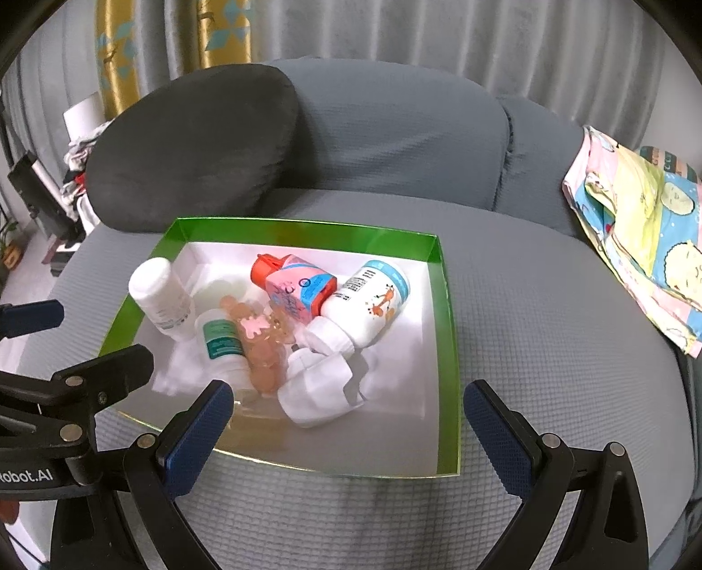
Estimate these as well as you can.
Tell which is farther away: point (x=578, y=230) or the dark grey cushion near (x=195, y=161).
point (x=578, y=230)

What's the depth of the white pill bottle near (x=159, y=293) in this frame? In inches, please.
7.0 inches

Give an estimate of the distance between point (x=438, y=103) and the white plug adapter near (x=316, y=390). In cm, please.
46.3 centimeters

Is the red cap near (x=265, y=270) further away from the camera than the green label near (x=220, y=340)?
yep

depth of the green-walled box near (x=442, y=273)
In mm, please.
217 millimeters

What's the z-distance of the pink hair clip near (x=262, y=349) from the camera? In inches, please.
8.2 inches

